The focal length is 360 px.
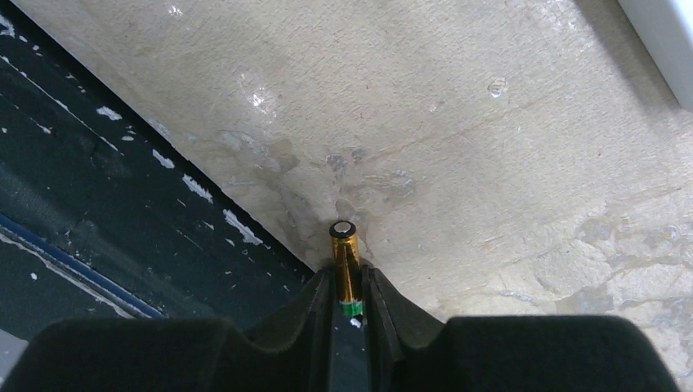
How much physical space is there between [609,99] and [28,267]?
0.715ft

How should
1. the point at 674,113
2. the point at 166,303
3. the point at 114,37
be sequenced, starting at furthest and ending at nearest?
1. the point at 166,303
2. the point at 674,113
3. the point at 114,37

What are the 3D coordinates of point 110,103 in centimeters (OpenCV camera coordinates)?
(-7.7, -3.1, 11.1)

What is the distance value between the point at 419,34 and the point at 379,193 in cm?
5.5

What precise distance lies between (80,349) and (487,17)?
119 mm

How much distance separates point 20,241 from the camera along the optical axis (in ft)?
0.416

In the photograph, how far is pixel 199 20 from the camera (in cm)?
10.1

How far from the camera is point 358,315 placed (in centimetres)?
16.1

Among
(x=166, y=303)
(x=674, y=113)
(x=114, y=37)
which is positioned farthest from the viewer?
(x=166, y=303)

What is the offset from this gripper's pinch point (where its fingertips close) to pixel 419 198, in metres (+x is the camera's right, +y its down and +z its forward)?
(0.027, -0.027, -0.013)

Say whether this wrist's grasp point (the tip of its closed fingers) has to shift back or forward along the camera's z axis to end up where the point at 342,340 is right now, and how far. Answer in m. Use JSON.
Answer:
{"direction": "forward", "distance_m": 0.021}

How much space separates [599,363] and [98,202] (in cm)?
14.7

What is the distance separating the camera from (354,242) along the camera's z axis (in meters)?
0.138

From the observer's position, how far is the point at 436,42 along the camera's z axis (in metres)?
0.107

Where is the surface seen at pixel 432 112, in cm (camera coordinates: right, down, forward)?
(2.7, -3.0, 11.9)

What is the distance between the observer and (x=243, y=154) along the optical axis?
0.403ft

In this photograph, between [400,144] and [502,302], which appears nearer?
[400,144]

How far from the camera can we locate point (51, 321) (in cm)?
14.6

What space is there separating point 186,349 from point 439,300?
0.481ft

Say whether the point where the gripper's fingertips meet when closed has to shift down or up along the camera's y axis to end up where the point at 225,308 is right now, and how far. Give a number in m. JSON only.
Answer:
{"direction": "down", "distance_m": 0.020}

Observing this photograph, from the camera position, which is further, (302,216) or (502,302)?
(502,302)

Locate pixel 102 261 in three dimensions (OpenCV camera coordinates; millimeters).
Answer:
(-97, 24, 136)

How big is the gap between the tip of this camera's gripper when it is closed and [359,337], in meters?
0.045

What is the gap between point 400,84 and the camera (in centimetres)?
11.3

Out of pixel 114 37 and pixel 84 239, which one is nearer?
pixel 114 37

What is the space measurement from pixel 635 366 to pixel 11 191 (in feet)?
0.554

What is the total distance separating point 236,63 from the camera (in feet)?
0.353
